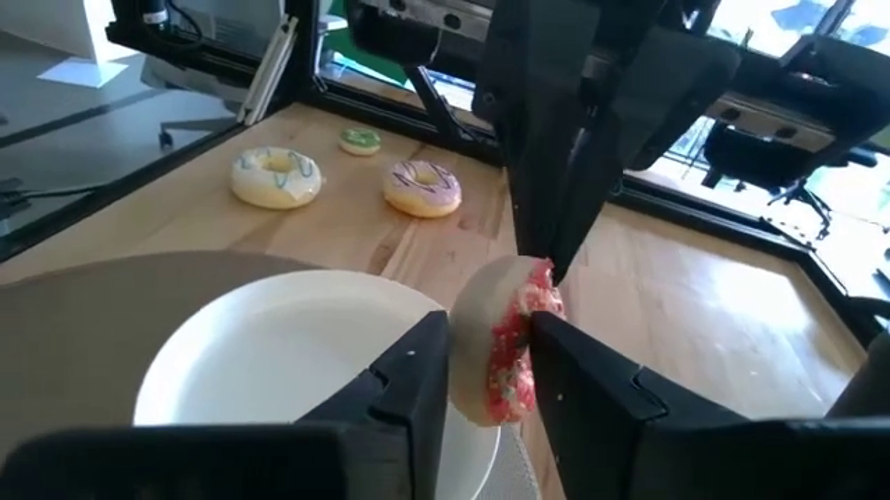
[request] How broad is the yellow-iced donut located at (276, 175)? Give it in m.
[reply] 0.077 m
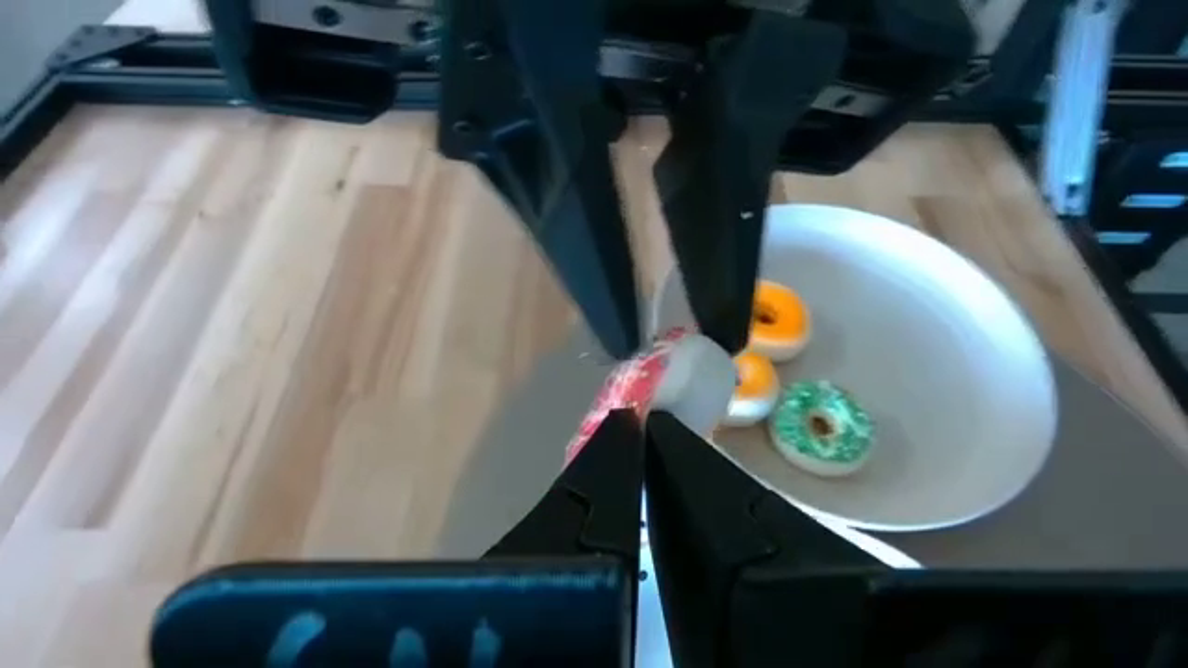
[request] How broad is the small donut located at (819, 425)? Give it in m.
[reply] 0.046 m
